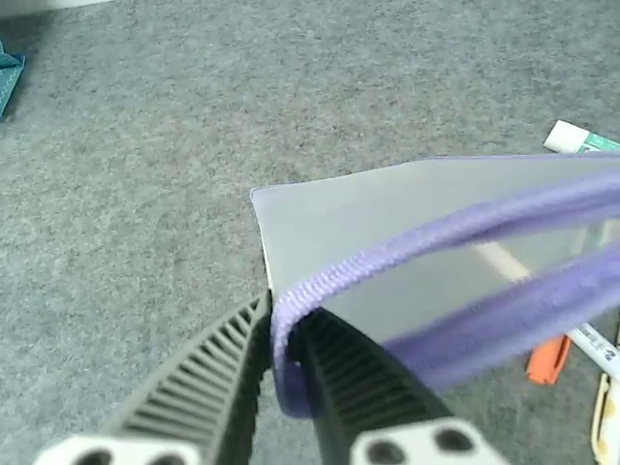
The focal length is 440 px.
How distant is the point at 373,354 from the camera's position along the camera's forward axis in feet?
0.34

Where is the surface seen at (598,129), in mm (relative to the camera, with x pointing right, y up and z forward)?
(210, 76, 318)

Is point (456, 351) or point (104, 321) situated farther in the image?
point (104, 321)

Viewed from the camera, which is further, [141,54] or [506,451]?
[141,54]

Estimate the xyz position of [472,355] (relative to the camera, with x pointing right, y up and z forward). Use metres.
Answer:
(0.049, -0.036, 0.132)

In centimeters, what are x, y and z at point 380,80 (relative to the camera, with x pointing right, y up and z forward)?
(5.9, 12.5, 35.8)

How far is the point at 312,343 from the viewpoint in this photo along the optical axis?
11.1 cm

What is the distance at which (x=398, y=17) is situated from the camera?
0.39 metres

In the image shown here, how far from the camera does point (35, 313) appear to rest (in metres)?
0.29

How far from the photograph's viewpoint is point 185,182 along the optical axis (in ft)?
1.07

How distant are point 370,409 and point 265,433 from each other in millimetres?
176

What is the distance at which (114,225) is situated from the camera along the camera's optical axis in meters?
0.31

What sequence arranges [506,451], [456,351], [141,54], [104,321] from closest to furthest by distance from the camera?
[456,351], [506,451], [104,321], [141,54]

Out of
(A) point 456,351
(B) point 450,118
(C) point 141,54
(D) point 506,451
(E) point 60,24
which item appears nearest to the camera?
(A) point 456,351

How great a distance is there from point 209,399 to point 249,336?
0.02 m

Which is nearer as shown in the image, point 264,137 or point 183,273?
point 183,273

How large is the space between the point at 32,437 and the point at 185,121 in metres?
0.24

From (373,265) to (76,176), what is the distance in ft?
1.00

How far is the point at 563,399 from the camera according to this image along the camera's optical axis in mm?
238

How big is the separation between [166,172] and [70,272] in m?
0.10

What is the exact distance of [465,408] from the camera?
0.24 metres

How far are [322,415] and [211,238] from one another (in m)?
0.22

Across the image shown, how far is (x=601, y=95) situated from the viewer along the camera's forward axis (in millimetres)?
332
